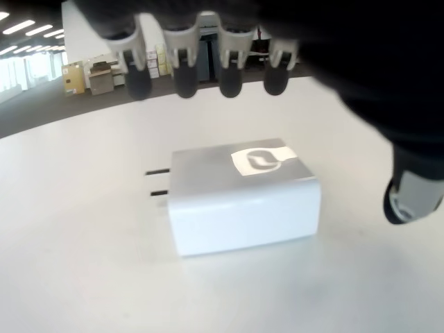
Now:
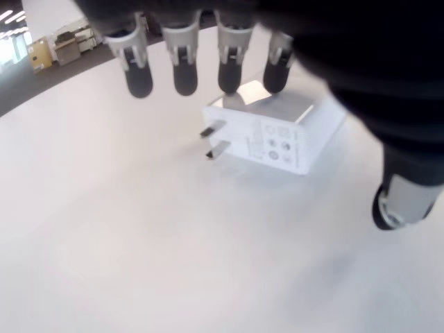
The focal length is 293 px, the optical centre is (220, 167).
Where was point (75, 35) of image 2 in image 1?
[111, 66]
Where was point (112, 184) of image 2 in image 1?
[27, 267]
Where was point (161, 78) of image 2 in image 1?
[138, 142]
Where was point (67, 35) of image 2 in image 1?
[103, 64]
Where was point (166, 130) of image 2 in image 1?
[101, 217]
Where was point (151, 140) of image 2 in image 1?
[82, 226]
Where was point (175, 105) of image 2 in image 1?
[128, 183]
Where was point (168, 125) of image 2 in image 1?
[107, 211]
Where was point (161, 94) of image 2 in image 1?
[126, 163]
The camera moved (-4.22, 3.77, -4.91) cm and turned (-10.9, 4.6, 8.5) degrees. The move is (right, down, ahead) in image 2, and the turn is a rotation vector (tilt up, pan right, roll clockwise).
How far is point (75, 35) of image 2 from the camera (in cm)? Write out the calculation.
In image 1: (111, 66)
Lens distortion: too large to triangulate
Depth ~ 440.2 cm
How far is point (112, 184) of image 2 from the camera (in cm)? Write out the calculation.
In image 1: (27, 267)
Lens distortion: too large to triangulate
Depth ~ 17.2 cm
